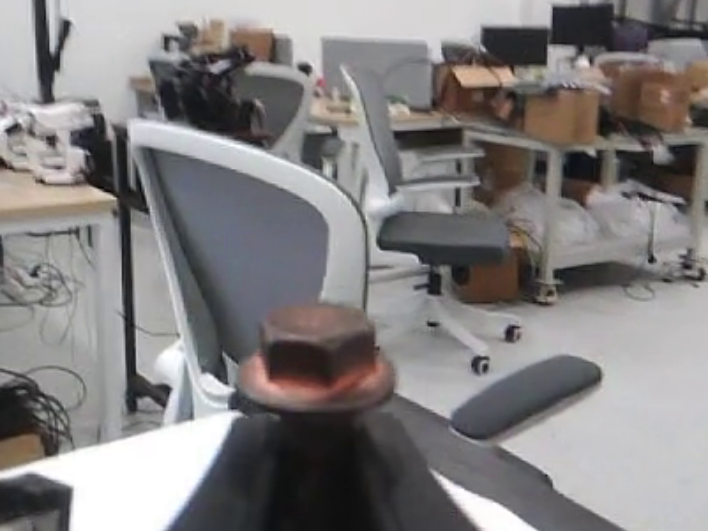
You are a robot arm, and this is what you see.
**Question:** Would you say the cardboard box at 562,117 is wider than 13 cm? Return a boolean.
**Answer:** True

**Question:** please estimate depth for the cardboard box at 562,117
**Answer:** The camera is 3516 mm from the cardboard box at 562,117.

